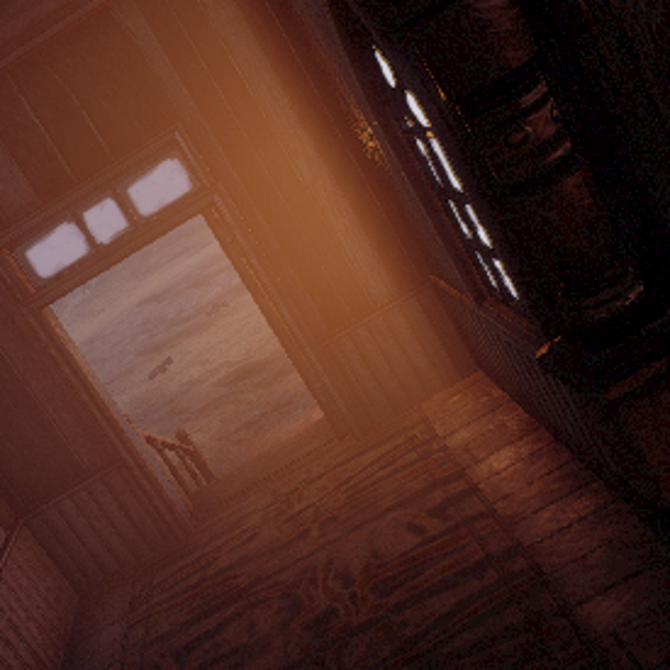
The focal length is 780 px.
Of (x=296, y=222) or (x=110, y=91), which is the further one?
(x=296, y=222)

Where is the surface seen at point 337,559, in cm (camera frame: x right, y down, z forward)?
(-2, 139, 496)

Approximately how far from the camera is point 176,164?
35.0 metres

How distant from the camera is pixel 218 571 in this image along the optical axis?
5555mm

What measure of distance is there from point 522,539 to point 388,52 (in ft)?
8.62

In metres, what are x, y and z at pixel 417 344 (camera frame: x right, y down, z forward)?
(0.60, 0.06, 6.19)

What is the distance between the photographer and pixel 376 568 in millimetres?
4676

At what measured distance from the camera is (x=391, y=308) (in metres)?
6.07

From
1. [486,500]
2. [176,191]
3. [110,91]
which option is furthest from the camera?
[176,191]

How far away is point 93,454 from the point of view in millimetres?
6041

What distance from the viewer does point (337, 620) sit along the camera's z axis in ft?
14.6

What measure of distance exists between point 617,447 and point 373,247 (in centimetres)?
388

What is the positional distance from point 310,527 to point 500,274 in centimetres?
228

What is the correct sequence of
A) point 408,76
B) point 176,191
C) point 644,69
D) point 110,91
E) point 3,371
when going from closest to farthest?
point 644,69 < point 408,76 < point 110,91 < point 3,371 < point 176,191

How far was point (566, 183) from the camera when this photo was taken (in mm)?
1951

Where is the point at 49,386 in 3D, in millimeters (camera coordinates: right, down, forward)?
(-2232, 390, 5837)

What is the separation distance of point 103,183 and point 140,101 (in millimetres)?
648

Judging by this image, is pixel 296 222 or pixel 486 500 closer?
pixel 486 500

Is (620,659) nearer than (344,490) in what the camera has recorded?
Yes

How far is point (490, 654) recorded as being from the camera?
373cm

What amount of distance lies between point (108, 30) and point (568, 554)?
14.4 ft

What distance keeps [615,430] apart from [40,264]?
4181cm

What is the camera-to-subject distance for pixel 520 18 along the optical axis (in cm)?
185
